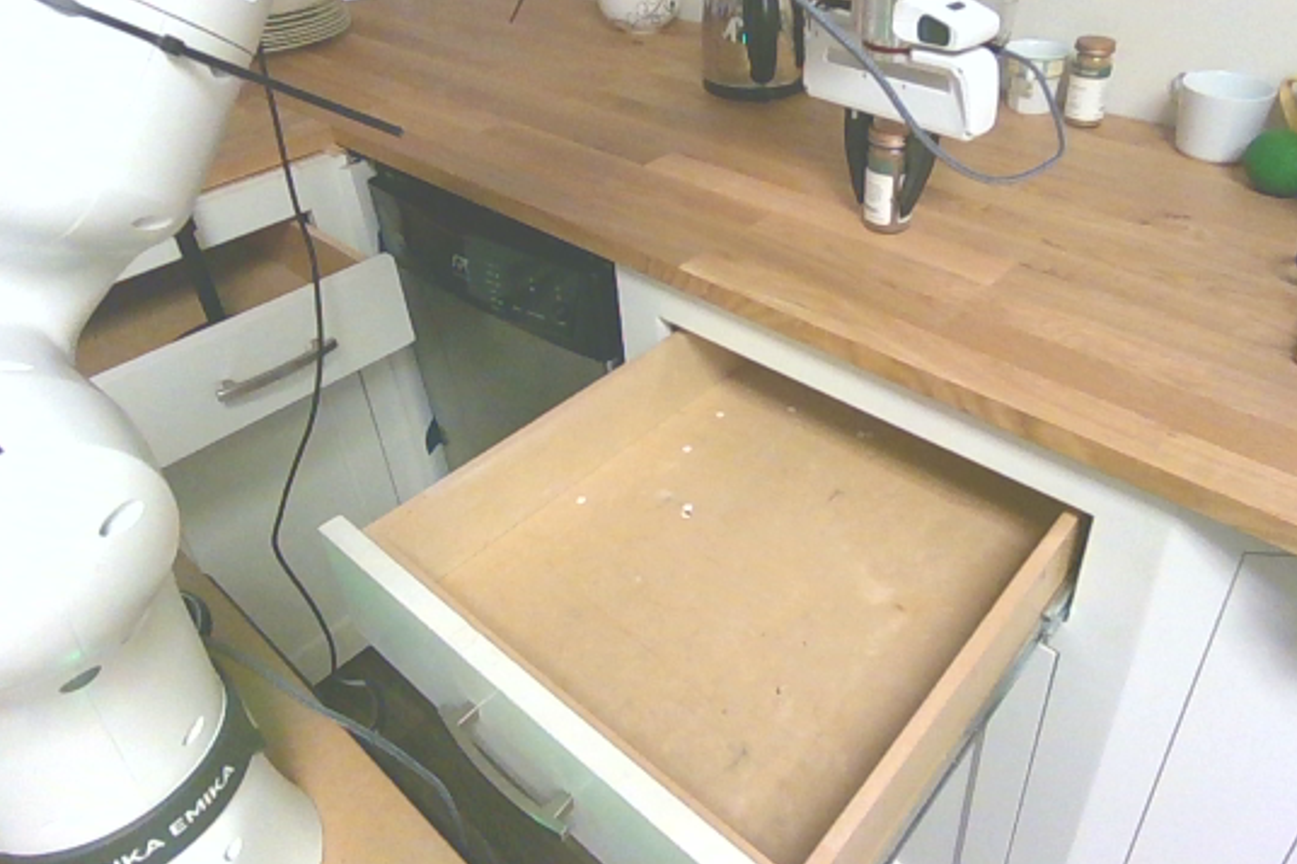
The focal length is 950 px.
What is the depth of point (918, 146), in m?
0.864
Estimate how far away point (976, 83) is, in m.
0.790
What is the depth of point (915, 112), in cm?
84.3
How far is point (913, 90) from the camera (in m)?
0.836
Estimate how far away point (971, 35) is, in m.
0.776
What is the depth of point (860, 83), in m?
0.876
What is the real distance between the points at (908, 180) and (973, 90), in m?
0.121
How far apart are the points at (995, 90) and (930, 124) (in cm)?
6.2
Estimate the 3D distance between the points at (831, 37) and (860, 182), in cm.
14.4
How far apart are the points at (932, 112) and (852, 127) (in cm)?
10.2
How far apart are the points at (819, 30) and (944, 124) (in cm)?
15.8
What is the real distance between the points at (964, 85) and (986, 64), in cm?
2.8
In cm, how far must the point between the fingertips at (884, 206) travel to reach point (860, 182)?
3.4
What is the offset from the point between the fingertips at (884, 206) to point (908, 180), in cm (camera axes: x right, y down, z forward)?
1.6, -2.0, -4.7
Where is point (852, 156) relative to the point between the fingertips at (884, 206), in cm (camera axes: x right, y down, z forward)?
-3.2, -4.9, -0.9
